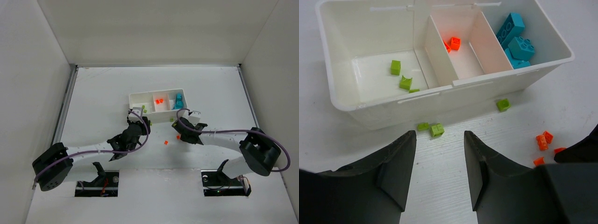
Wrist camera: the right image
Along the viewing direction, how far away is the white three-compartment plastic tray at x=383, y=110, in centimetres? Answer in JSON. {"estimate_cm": 19.0}
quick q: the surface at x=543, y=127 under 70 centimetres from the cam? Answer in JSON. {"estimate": true}
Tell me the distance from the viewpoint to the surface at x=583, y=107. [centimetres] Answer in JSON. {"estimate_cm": 35.6}
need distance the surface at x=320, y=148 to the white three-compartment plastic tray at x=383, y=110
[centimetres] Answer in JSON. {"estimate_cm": 11.1}
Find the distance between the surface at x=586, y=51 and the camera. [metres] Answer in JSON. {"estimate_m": 0.429}
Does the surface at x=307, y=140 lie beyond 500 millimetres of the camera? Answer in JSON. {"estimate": false}
